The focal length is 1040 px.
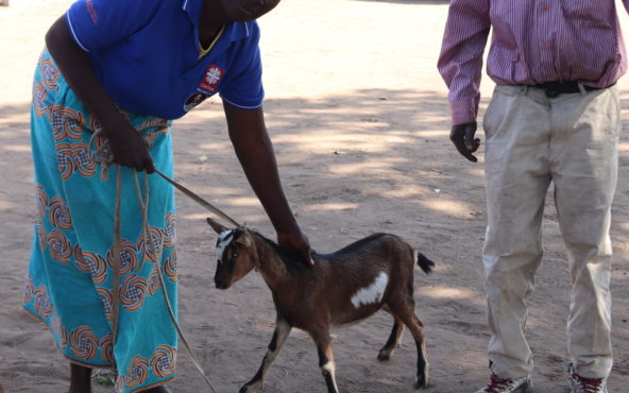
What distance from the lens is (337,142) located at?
903cm

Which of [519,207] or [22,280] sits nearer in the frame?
[519,207]

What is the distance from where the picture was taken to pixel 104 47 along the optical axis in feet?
12.2

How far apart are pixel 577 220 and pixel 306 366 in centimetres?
148

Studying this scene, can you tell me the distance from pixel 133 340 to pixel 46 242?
1.71ft

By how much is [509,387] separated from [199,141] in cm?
498

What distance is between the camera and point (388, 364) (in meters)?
5.12

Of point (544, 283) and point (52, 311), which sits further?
point (544, 283)

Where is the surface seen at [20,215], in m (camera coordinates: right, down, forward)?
(-2.03, 0.13, 7.02)

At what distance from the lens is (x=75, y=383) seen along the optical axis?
13.6 ft

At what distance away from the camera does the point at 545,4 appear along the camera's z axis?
4138mm

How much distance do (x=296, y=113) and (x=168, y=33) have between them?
644cm

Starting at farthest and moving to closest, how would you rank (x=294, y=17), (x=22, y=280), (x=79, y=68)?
1. (x=294, y=17)
2. (x=22, y=280)
3. (x=79, y=68)

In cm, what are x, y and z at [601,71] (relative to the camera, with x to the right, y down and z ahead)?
(113, -49, 421)

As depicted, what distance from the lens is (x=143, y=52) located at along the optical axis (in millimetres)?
3702

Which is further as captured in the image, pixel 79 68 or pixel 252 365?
pixel 252 365

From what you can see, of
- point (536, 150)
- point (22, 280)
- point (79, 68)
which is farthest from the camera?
point (22, 280)

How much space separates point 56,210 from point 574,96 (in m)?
2.10

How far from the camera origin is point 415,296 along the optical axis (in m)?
5.91

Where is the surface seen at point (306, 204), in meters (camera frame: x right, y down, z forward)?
(-0.06, 0.06, 7.37)

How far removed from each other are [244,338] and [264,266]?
1.05 m

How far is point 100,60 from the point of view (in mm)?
3765

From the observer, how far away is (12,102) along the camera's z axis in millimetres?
10295
